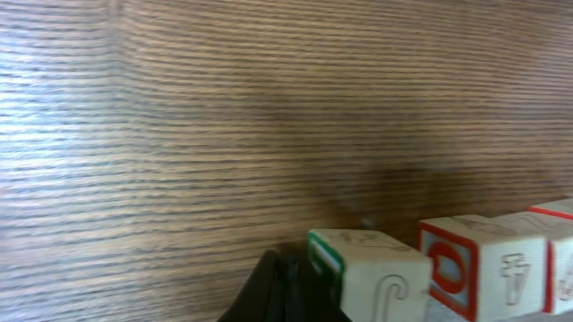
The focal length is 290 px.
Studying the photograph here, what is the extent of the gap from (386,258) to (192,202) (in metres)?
0.064

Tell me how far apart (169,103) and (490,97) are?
0.135 meters

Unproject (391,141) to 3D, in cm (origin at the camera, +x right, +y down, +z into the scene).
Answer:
(4.2, -0.8, 11.7)

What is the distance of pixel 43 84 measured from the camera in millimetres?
84

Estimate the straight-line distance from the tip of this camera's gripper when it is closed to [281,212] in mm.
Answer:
19

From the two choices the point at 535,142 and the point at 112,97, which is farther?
the point at 535,142

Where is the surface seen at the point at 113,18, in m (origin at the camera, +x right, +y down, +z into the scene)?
(-0.053, -0.044, 0.087)

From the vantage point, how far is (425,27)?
118 millimetres

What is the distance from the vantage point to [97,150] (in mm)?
89

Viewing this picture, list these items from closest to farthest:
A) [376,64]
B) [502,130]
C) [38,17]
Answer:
[38,17] → [376,64] → [502,130]

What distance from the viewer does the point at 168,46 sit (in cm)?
9.2

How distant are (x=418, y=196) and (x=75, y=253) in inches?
4.97

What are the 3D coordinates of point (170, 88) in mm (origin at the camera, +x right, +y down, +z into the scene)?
(-37, -24, 93)

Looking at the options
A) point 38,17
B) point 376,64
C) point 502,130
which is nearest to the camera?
point 38,17

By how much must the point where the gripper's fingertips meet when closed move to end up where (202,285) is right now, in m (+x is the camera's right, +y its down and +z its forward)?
(-0.028, 0.009, 0.005)

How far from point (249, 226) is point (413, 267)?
5.5cm

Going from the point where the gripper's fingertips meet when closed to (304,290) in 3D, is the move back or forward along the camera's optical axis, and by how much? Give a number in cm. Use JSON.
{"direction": "back", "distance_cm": 2.9}

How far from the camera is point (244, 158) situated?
0.101m

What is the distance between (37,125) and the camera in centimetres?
8.4

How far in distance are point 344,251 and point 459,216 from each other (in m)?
0.068

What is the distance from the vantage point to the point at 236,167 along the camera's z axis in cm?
10.1

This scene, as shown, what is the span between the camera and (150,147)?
93 mm

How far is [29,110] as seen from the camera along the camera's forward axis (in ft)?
0.273

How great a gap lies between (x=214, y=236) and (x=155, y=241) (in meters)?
0.019

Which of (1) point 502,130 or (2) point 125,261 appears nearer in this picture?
(2) point 125,261

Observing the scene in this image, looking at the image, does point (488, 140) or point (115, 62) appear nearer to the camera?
point (115, 62)

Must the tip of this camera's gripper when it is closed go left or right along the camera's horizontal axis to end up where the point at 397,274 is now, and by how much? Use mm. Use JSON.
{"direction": "right", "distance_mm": 34}
